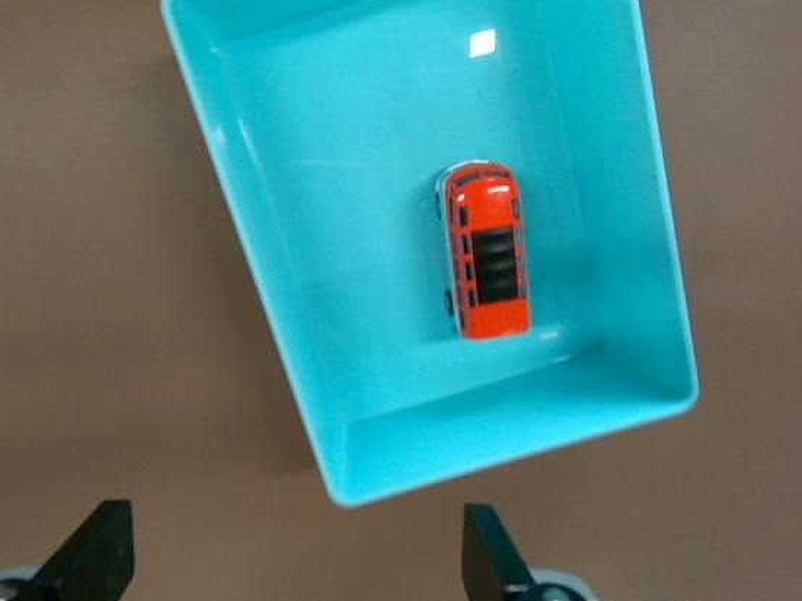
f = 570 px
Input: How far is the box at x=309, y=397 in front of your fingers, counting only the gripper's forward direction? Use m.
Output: 0.202
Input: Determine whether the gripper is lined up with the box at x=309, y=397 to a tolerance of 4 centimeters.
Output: yes
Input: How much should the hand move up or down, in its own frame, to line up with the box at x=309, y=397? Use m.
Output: down: 0.020
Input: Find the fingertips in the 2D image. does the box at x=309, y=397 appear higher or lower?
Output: higher
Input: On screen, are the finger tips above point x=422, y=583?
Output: yes
